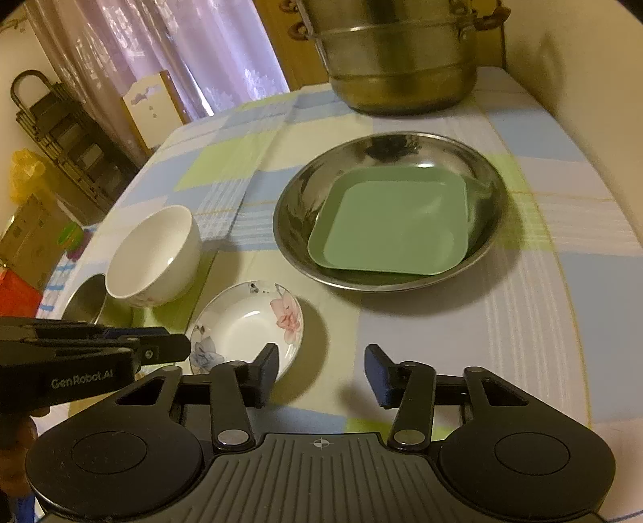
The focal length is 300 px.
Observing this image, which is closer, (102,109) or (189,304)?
(189,304)

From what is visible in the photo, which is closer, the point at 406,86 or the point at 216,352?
the point at 216,352

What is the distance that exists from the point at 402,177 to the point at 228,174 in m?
0.276

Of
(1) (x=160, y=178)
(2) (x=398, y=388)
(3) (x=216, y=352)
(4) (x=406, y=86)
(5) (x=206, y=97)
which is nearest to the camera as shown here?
(2) (x=398, y=388)

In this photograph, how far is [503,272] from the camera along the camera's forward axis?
210 millimetres

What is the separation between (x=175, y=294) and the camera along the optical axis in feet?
0.901

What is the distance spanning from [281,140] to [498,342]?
428 millimetres

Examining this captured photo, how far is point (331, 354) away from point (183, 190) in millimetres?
399

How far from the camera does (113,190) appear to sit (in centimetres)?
187.5

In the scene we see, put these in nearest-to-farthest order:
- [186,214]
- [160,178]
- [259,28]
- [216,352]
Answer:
[216,352] → [186,214] → [160,178] → [259,28]

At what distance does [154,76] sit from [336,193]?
4.745ft

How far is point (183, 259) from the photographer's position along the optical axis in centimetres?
26.2

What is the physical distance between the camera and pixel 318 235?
11.06 inches

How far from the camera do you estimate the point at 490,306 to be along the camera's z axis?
0.652ft

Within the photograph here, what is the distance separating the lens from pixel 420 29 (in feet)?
0.880

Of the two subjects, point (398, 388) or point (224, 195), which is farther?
point (224, 195)

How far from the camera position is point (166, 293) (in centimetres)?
26.3

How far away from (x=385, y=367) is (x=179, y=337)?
157 millimetres

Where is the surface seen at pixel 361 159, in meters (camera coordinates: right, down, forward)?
(0.046, -0.132, 0.316)

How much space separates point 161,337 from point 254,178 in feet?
0.958

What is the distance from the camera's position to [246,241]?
1.069ft

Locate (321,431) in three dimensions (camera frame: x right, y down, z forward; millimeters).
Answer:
(1, 104, 185)

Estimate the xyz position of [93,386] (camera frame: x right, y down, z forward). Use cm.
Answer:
(-10.5, 5.0, 10.3)
